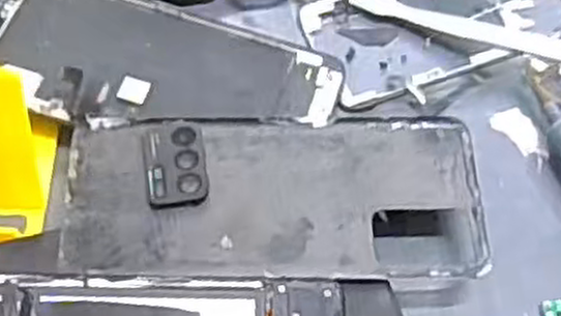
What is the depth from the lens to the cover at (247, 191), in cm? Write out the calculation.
Opposite edges: (66, 200), (482, 200)
Real size parallel to the image plane: about 15.7 cm
Size in pixels = 482 - 66 = 416 px
Focal length: about 820 px
Depth = focal length * real size / size in pixels = 820 * 15.7 / 416 = 30.9 cm
